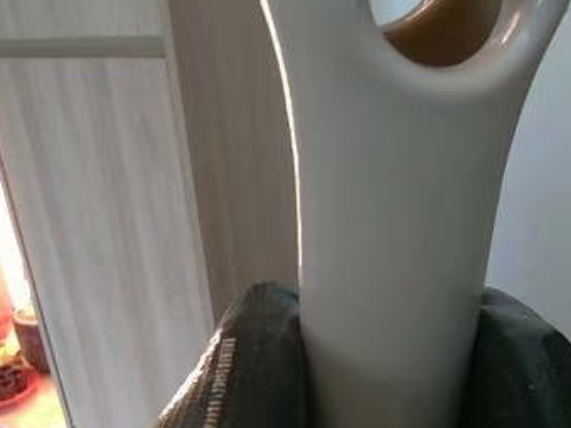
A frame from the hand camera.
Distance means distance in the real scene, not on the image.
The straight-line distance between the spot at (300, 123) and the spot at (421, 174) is 13mm.
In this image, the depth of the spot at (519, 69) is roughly 66mm.
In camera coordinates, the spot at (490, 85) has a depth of 64mm.
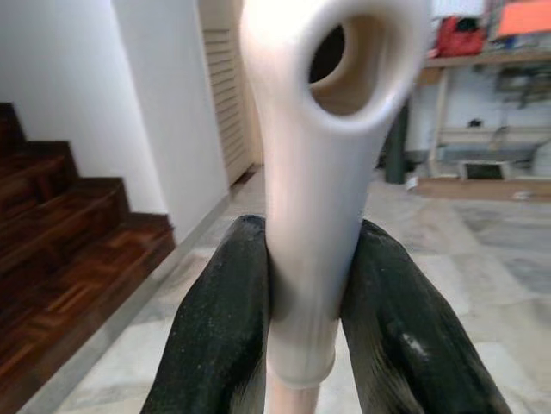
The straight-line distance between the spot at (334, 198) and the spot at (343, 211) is 4mm.
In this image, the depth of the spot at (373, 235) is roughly 83mm.
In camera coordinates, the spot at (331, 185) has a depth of 64mm.
